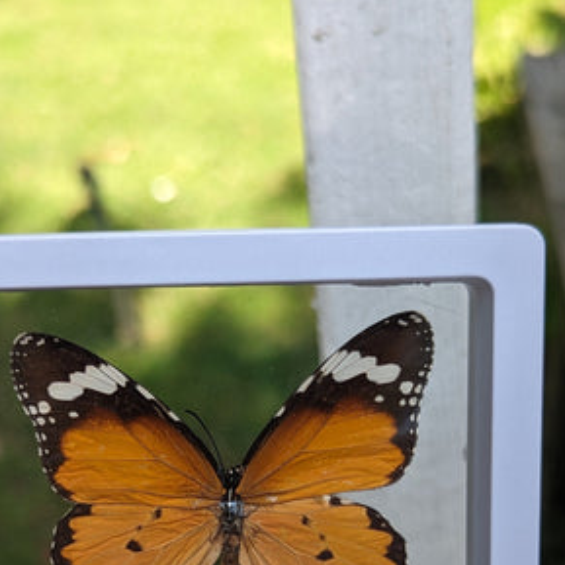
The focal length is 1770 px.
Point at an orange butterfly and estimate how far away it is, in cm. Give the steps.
Location: (239, 505)
Edge pixels: (55, 489), (403, 470)
Span in pixels = √((403 − 55)² + (489 − 470)²) = 349 px
Physical span ≈ 6.0 cm
Distance from the camera = focal length × physical span / span in pixels = 1770 × 6.0 / 349 = 30.4 cm
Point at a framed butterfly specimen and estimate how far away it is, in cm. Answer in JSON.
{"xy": [247, 524], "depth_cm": 30.4}
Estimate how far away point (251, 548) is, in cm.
30.6
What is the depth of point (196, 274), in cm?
28.6
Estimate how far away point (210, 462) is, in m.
0.303
